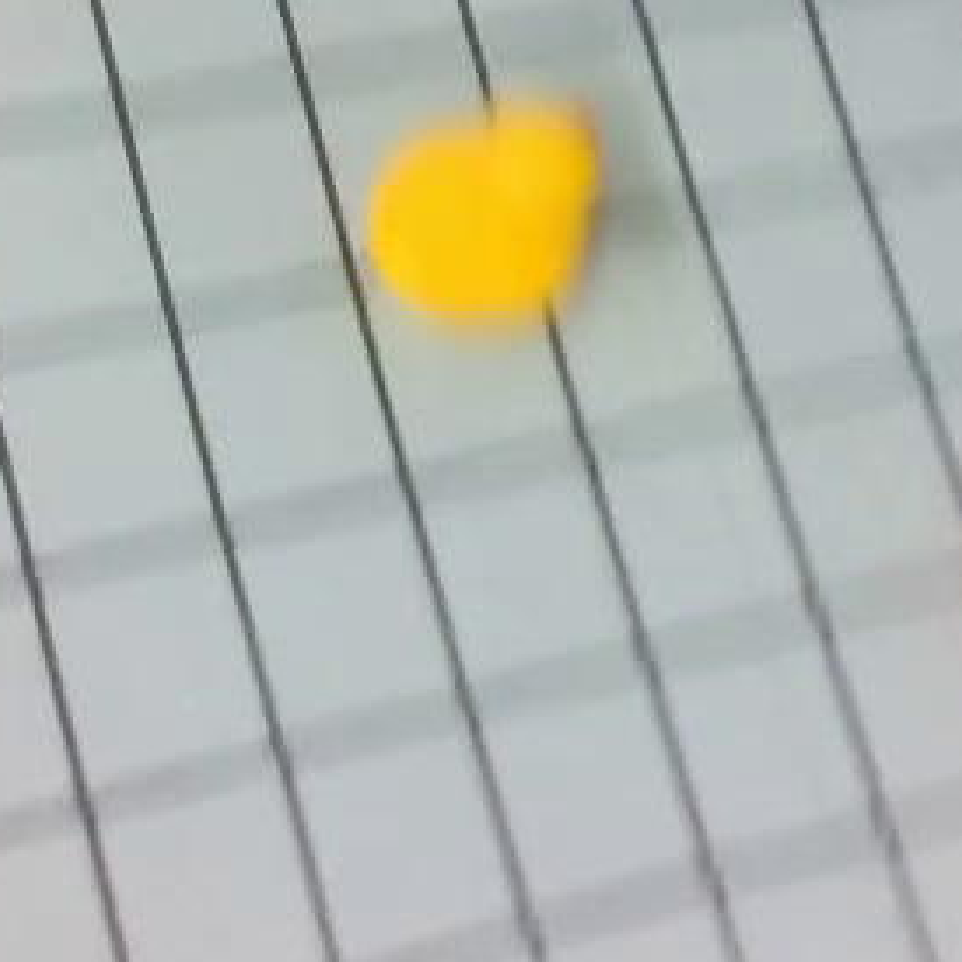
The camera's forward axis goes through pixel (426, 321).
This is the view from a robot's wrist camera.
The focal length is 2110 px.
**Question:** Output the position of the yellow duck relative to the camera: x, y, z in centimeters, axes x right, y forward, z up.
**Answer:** (1.1, 43.3, 2.3)

